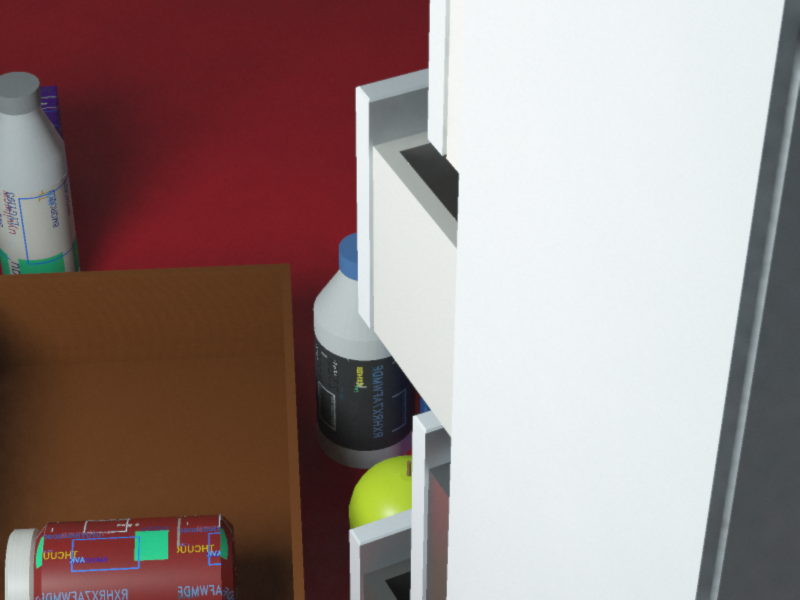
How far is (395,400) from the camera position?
1190mm

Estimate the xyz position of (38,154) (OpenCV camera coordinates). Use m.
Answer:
(-0.230, -0.092, 1.260)

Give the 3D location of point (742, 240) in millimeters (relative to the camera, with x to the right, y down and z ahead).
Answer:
(91, -16, 527)

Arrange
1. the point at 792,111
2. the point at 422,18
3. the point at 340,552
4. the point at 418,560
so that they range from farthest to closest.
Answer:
the point at 422,18
the point at 340,552
the point at 418,560
the point at 792,111

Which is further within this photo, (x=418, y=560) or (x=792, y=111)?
(x=418, y=560)

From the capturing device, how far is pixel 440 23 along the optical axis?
28.09 inches

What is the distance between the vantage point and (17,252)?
1.303m

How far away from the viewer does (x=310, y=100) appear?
5.011 ft

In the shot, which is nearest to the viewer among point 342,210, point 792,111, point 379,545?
point 792,111

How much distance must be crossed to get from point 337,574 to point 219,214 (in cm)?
35.7

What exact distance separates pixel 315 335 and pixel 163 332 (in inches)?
5.50

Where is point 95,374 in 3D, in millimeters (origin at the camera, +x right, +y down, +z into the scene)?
(-196, 48, 1279)

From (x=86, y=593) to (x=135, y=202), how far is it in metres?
0.440

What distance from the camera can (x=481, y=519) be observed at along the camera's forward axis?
0.768 metres

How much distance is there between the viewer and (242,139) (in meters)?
1.487

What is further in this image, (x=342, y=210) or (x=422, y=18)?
(x=422, y=18)

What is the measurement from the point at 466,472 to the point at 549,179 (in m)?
0.178

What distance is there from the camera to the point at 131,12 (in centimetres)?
162.5

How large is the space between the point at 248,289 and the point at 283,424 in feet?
0.291

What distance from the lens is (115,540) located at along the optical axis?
1063mm

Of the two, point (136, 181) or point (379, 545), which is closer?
point (379, 545)

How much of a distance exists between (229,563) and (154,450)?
7.14 inches

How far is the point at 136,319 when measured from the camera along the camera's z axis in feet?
4.154
